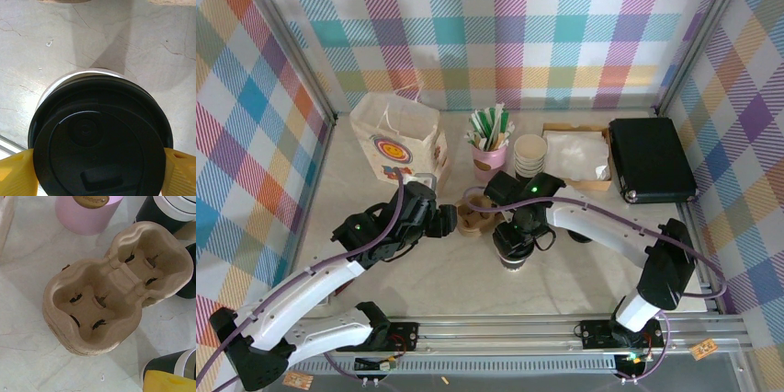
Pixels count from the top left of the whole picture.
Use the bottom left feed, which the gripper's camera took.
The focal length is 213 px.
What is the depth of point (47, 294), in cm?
24.8
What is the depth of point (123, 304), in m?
0.273
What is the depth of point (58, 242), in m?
0.362
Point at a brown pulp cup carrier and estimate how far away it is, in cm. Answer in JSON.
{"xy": [114, 285], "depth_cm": 26.6}
